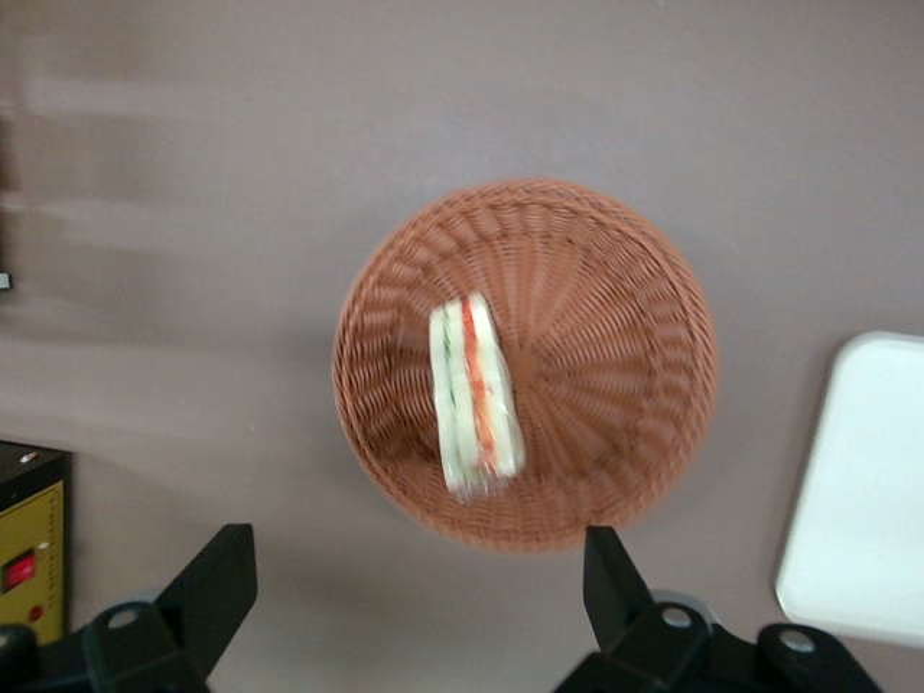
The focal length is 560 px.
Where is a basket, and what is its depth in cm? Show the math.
Location: (607, 363)
Edges: (354, 450), (695, 279)
Size in pixels = sqrt((695 - 354)^2 + (450 - 279)^2) = 381 px
Real size ≈ 29.2 cm
Depth = focal length * real size / size in pixels = 560 * 29.2 / 381 = 42.9 cm
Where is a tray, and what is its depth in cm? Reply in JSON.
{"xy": [866, 491], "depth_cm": 48.4}
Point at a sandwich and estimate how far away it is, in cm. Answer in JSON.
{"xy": [474, 393], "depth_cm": 39.5}
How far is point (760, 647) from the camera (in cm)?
9.7
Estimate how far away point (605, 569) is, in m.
0.123
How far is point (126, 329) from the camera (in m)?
0.499
